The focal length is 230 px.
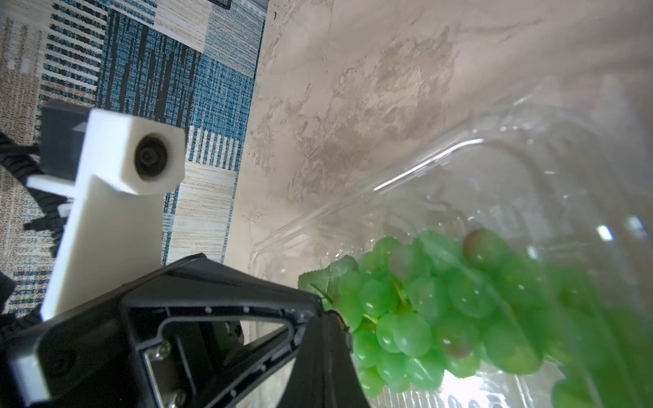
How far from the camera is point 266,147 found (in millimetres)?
405

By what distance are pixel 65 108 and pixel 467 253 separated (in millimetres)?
186

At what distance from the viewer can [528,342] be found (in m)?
0.086

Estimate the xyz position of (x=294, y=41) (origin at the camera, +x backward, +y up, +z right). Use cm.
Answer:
(-37.3, 24.5, -4.6)

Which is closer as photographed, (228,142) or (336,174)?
(336,174)

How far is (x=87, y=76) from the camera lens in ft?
1.260

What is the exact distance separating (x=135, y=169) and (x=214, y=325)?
0.259 ft

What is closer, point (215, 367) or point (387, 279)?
point (215, 367)

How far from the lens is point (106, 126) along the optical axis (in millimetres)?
94

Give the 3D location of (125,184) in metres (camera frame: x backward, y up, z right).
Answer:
(-0.097, 0.007, -0.084)

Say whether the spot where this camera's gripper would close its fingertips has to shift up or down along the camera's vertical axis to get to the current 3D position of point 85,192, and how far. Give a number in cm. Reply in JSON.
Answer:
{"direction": "up", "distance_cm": 5.4}

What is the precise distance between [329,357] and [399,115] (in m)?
0.182

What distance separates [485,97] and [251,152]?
0.396 meters

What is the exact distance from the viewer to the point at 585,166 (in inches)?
4.29

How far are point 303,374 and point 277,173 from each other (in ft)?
1.035

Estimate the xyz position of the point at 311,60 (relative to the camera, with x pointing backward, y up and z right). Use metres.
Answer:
(-0.325, 0.187, -0.017)

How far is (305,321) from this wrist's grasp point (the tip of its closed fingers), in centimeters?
1.0

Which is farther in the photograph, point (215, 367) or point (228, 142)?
point (228, 142)

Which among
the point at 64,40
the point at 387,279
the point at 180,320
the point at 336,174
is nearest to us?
the point at 180,320

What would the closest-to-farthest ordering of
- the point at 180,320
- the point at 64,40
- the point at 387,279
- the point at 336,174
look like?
the point at 180,320 < the point at 387,279 < the point at 336,174 < the point at 64,40

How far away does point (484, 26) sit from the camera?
0.153 meters

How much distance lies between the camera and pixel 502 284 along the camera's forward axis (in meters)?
0.094

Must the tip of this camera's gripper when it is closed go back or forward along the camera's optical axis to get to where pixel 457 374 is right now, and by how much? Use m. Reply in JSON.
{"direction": "forward", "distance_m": 0.018}

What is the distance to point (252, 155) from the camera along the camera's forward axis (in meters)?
0.455

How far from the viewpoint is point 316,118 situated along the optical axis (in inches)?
11.63

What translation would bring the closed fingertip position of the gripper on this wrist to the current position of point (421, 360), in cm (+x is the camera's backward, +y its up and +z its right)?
(-1.8, -2.3, 4.9)

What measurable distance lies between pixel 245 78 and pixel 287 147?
300 mm
